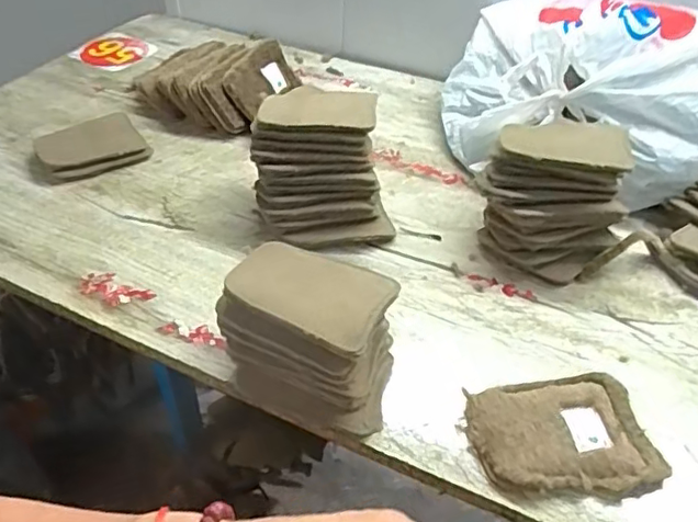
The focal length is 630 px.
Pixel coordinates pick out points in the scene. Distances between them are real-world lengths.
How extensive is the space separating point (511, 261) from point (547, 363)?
0.117 meters

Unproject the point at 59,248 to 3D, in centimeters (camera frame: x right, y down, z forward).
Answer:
(-29.2, -1.3, 62.5)

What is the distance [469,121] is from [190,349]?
1.423 feet

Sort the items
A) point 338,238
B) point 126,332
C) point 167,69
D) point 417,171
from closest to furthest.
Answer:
point 126,332 < point 338,238 < point 417,171 < point 167,69

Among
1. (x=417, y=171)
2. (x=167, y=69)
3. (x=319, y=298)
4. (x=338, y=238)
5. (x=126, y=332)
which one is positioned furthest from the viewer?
(x=167, y=69)

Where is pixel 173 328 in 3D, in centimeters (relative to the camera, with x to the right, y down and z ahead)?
(-15.4, 5.9, 54.6)

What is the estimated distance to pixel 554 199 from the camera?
23.09 inches

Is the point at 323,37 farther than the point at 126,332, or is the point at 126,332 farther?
the point at 323,37

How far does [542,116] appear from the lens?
2.231 feet

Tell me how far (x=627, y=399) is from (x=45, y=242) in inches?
21.95

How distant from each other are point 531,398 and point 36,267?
0.471 meters

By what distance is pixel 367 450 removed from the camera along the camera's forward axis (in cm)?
46.9

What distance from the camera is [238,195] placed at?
2.296ft

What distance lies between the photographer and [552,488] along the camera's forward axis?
438 mm

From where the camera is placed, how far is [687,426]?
0.496 metres

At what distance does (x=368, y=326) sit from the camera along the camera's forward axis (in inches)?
17.23

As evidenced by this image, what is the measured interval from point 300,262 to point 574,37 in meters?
0.380

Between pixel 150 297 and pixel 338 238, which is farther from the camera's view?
pixel 338 238

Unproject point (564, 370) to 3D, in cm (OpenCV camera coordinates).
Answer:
(18.1, 9.2, 53.4)

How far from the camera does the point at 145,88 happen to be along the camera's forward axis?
2.769 ft

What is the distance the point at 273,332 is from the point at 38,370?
66.6 centimetres

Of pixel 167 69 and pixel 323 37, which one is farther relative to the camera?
pixel 323 37

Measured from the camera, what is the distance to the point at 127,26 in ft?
3.576
